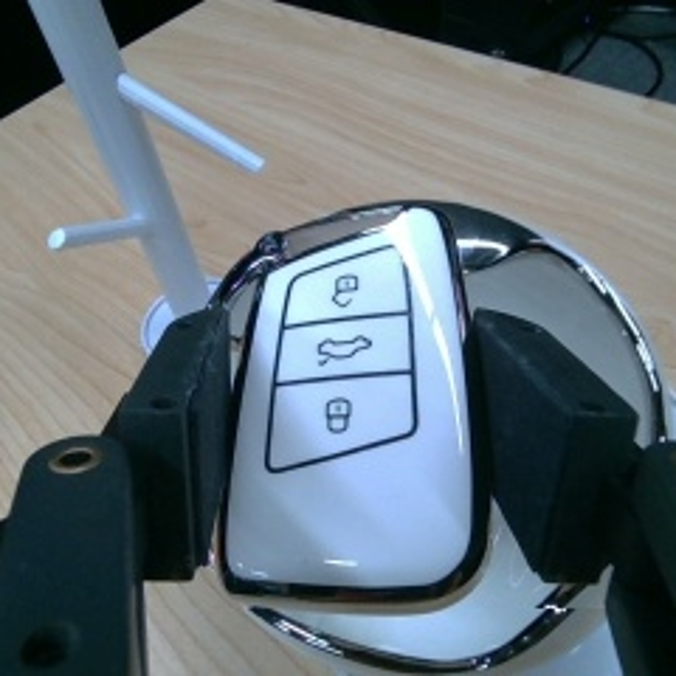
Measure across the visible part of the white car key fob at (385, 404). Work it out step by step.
Physical span ~ 3.8 cm
Edge pixels: (238, 404), (466, 404)
Span in the image = 466 - 238 = 228 px
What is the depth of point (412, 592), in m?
0.08
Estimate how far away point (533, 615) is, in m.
0.12
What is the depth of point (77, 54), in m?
0.19
